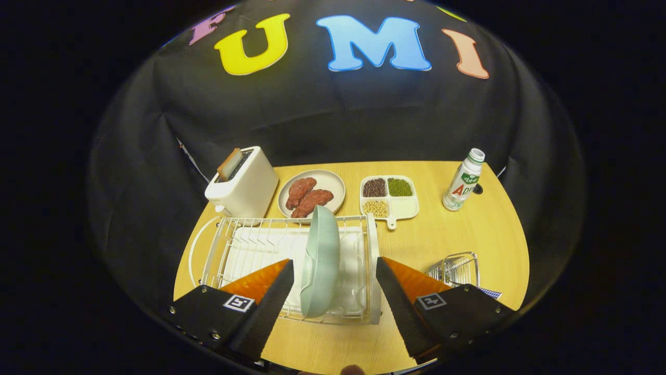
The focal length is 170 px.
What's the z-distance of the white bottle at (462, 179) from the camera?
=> 0.312 meters.
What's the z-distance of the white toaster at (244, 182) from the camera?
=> 0.385 meters.
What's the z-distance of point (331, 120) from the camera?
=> 0.560 meters.
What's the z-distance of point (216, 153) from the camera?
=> 0.653 meters.
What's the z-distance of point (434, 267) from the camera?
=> 0.270 meters.
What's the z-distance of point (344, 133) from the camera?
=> 0.600 meters.
